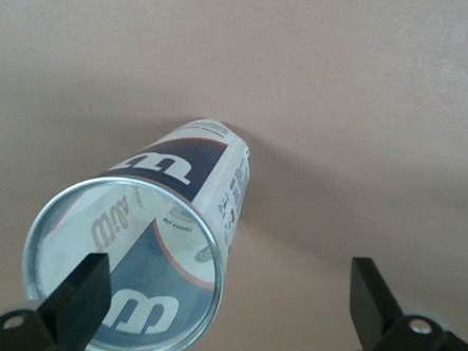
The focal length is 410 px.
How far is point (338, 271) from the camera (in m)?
0.360
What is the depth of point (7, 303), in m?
0.379
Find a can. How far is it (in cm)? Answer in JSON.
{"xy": [176, 189], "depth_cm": 16.0}
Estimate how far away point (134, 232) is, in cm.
21.1
